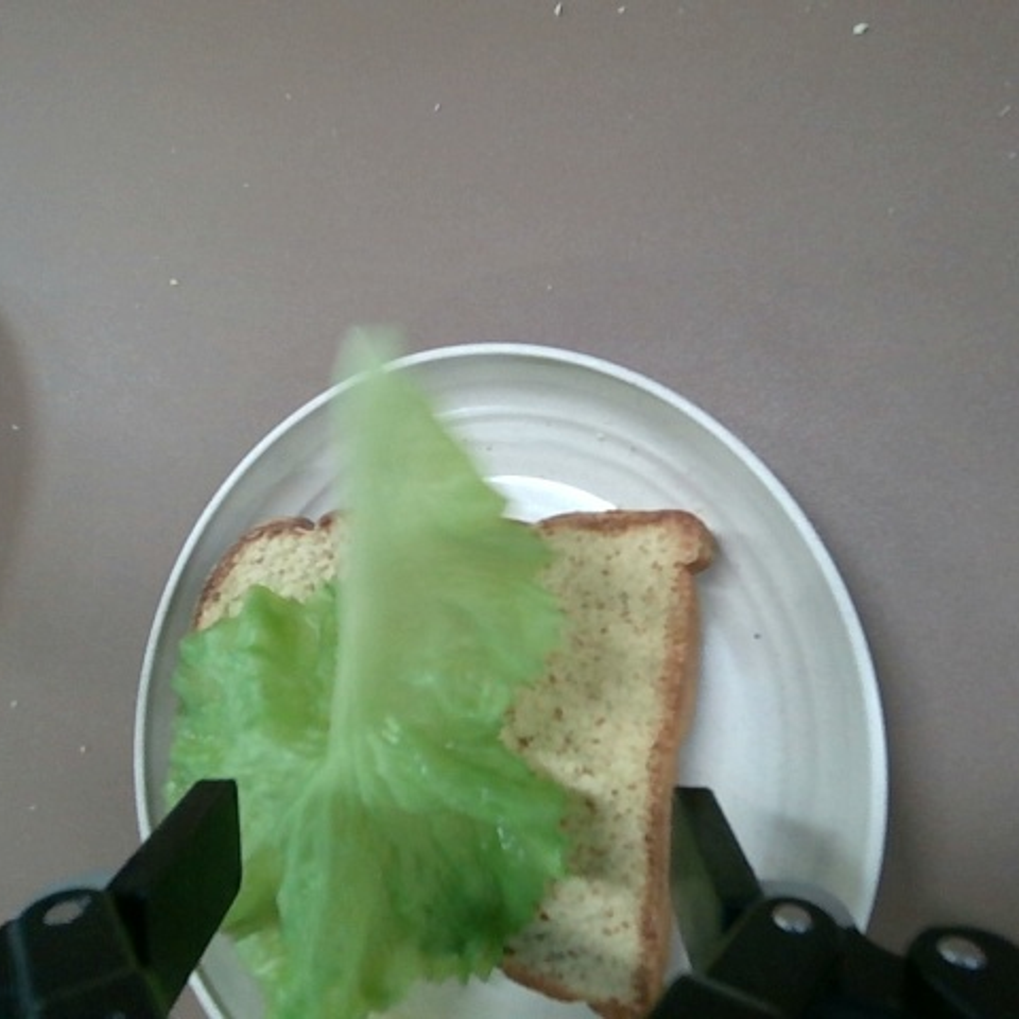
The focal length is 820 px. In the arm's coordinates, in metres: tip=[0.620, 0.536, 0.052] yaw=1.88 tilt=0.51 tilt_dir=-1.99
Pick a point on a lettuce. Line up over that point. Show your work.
Lettuce: pixel (404, 843)
Spot straight below the gripper: (484, 805)
Offset right in the picture ≈ -0.015 m
Offset up in the picture ≈ -0.008 m
Picture right, in the arm's axes = (cos(yaw), sin(yaw)) = (cos(1.88), sin(1.88)) = (-0.304, 0.953)
Picture up, in the arm's axes = (-sin(yaw), cos(yaw)) = (-0.953, -0.304)
Move = offset right · picture right + offset up · picture up = -0.015 · (-0.304, 0.953) + (-0.008) · (-0.953, -0.304) = (0.012, -0.012) m
New position = tip + move = (0.620, 0.536) + (0.012, -0.012) = (0.632, 0.524) m
Length of the move = √(0.012² + (-0.012)²) = 0.017 m
Lined up to begin with (within 0.02 m)? 0.017 < 0.02, so yes
